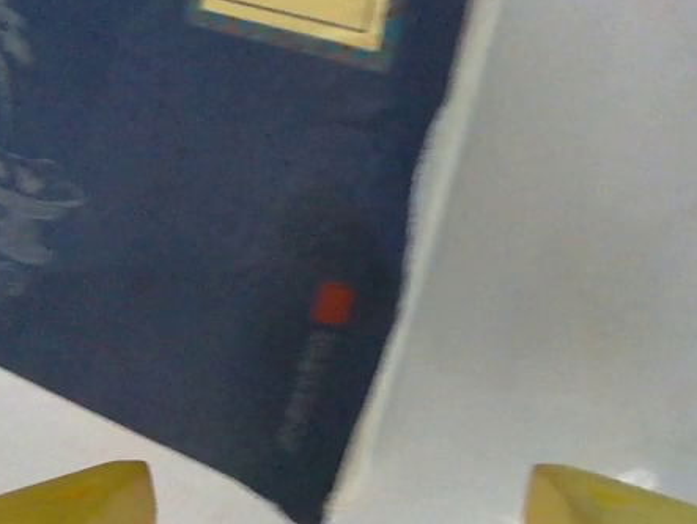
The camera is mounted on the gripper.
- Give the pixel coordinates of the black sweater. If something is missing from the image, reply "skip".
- skip
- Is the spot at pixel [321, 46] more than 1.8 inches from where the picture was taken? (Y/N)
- Y.
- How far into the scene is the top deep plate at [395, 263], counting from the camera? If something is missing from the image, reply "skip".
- skip
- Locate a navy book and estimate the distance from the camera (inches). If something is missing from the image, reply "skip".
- [147, 210], 4.5 inches
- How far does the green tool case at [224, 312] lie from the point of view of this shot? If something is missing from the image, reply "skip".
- skip
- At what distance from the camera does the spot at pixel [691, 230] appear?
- Roughly 4.0 inches.
